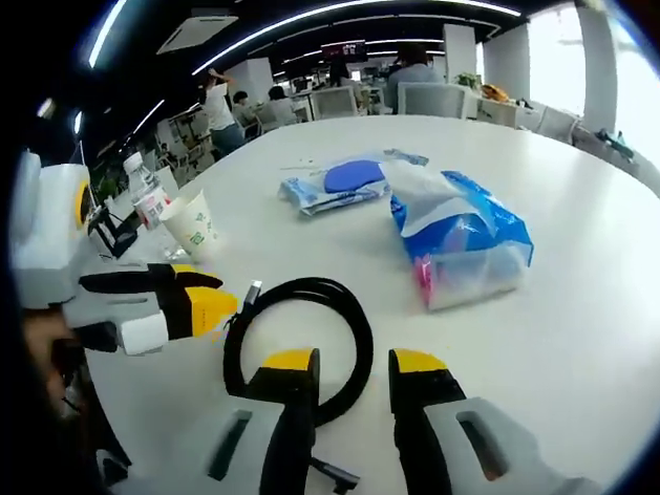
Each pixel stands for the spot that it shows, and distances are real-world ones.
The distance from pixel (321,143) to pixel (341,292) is 0.522 metres.
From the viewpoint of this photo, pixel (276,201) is 0.355 metres away.
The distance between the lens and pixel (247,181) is 0.470 metres.
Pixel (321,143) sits 0.585 metres from the camera.
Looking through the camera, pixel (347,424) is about 0.111 metres away.
